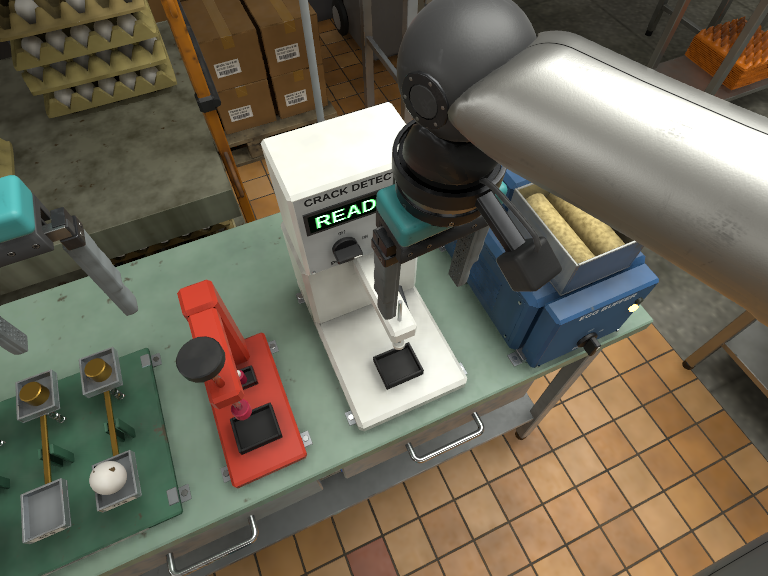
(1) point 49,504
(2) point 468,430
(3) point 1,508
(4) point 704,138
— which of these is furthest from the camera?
(2) point 468,430

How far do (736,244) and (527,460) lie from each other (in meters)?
1.587

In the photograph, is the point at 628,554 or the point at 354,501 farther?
the point at 628,554

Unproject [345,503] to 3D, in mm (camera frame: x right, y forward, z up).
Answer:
(-105, 1339, -587)

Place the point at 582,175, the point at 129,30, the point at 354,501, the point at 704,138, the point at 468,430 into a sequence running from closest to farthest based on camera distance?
the point at 704,138 → the point at 582,175 → the point at 129,30 → the point at 354,501 → the point at 468,430

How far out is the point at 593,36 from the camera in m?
2.884

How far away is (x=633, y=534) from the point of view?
1.490m

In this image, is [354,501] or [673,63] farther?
[673,63]

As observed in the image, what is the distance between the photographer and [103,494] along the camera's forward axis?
26.10 inches

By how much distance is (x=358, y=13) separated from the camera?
102.78 inches

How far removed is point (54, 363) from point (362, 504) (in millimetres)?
1006

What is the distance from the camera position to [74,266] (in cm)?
101.6

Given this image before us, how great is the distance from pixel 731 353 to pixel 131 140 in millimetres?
1828

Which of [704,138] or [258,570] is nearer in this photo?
[704,138]

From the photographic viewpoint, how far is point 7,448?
78.9 centimetres

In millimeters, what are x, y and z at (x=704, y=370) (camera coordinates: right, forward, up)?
(1154, 1769, -297)

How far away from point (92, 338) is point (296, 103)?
5.464ft

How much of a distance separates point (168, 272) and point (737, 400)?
1.861m

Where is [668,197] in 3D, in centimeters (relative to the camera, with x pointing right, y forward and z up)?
(10.5, 18.1, 3.3)

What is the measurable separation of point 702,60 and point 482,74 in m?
2.713

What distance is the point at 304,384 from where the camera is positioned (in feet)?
2.798

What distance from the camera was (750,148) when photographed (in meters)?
0.169

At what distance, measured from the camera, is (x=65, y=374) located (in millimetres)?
868
